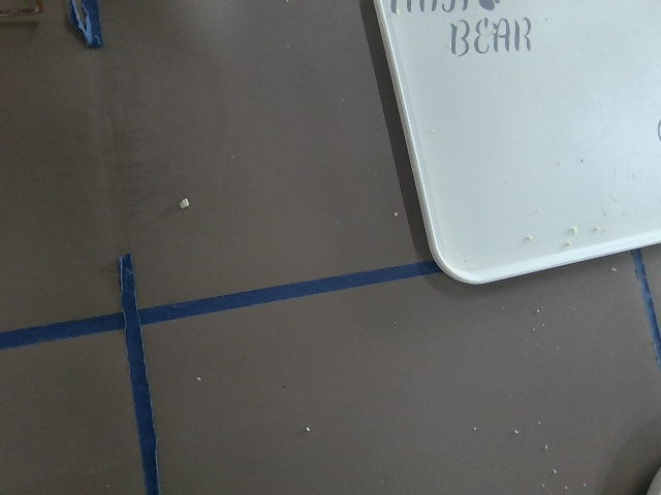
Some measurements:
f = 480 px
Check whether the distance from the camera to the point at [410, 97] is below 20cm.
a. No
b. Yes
a
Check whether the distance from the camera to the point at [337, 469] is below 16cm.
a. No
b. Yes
a
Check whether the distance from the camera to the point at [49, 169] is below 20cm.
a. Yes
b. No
b
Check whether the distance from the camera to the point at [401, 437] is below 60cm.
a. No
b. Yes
b
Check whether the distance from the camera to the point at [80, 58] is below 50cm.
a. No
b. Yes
b
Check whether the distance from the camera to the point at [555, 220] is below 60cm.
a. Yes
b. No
a
